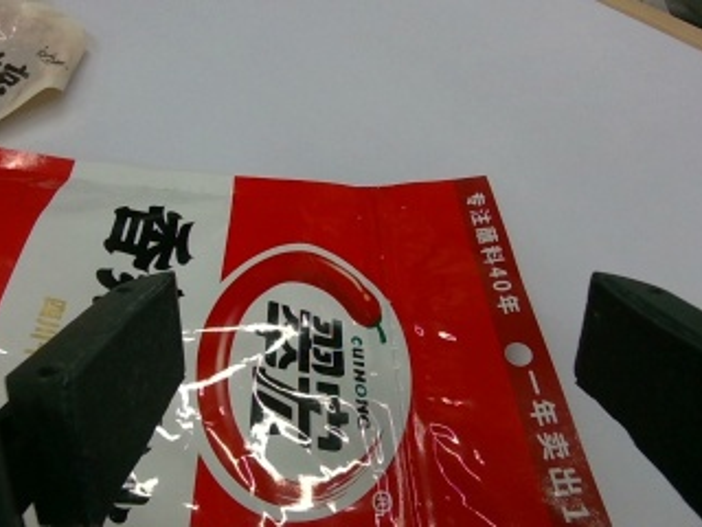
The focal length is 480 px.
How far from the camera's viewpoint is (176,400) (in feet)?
0.427

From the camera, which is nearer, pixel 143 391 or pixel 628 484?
pixel 143 391

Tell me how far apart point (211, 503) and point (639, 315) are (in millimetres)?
104

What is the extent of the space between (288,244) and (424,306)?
5.1cm

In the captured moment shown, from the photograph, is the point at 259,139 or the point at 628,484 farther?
the point at 259,139

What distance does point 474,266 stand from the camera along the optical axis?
168 mm

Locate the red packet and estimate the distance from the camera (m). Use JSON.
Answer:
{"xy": [314, 363], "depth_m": 0.143}

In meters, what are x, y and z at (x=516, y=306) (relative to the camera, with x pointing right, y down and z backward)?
(0.054, 0.014, -0.157)

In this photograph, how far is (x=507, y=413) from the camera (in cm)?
13.5

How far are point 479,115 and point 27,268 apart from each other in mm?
200

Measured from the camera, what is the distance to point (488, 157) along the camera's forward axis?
0.218 meters

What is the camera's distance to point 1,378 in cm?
11.7

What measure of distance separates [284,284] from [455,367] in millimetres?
60

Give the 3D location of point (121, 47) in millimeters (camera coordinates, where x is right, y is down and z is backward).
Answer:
(-109, -103, -223)

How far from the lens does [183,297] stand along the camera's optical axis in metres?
0.149

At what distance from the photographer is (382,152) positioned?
209 mm

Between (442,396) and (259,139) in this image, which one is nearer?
(442,396)

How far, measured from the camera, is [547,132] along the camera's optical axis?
235mm
